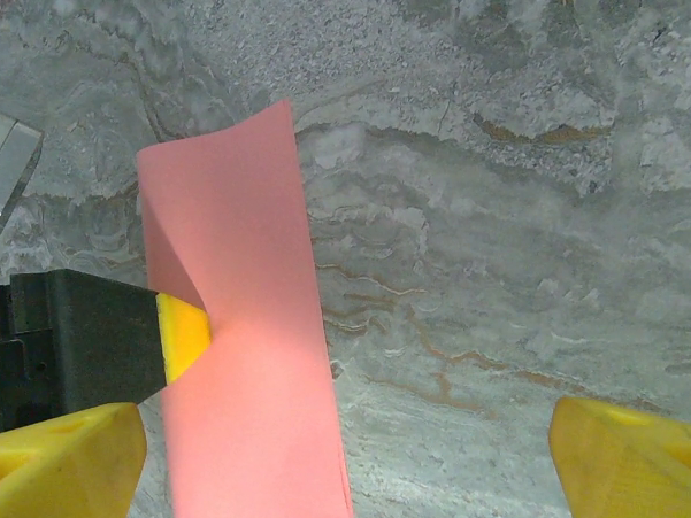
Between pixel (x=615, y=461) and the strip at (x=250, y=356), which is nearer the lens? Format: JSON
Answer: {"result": "pixel (x=615, y=461)"}
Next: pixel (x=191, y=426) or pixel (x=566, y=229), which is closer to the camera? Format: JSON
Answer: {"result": "pixel (x=566, y=229)"}
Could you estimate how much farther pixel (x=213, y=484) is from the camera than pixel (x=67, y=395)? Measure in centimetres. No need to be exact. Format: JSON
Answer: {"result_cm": 7}
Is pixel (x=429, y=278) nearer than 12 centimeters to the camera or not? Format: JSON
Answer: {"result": false}
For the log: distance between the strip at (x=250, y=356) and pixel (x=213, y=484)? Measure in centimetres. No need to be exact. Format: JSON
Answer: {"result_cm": 7}
